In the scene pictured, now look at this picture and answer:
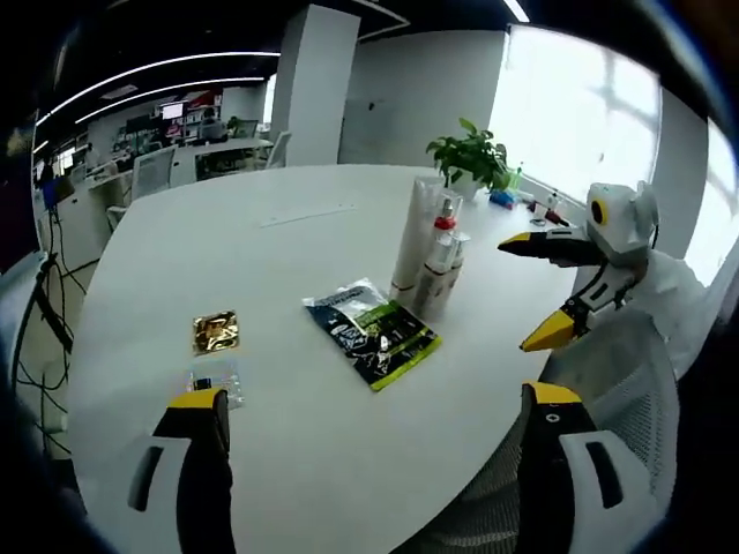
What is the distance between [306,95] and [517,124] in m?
2.358

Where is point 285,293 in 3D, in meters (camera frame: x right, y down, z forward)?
(-0.130, 0.025, 0.343)

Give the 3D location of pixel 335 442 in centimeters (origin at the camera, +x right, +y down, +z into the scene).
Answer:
(-3.6, 15.4, 18.8)

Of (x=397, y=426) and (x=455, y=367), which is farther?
(x=455, y=367)

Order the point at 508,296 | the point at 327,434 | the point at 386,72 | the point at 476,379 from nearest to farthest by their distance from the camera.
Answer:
1. the point at 327,434
2. the point at 476,379
3. the point at 508,296
4. the point at 386,72

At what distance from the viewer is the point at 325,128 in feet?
8.574

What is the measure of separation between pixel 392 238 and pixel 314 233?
170 millimetres

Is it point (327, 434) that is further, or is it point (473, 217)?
point (473, 217)

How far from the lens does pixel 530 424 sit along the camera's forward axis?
6.3 centimetres

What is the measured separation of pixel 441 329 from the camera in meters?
0.330

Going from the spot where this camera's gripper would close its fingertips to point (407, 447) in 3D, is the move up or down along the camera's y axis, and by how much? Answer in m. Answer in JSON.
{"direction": "down", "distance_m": 0.113}

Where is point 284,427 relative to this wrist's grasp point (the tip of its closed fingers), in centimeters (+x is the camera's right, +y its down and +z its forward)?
(-8.3, 9.3, 6.5)

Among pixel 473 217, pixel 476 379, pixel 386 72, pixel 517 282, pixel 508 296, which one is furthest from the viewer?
pixel 386 72

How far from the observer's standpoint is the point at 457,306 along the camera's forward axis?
1.238 ft

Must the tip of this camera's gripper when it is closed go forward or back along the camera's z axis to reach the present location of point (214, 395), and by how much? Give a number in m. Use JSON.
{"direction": "back", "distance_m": 0.038}

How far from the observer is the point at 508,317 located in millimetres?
369

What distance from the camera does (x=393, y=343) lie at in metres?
0.295

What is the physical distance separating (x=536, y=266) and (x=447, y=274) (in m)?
0.437

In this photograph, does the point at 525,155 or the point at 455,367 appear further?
the point at 525,155

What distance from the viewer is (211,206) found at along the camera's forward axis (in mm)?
580

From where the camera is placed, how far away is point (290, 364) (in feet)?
0.821

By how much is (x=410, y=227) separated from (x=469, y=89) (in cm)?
280.2

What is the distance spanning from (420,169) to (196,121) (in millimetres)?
3854

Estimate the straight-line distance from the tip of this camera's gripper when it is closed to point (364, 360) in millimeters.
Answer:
153

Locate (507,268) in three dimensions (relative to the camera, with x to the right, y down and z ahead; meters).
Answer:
(0.315, -0.021, 0.517)

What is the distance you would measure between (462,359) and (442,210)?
7.82 inches

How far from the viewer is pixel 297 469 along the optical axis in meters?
0.158
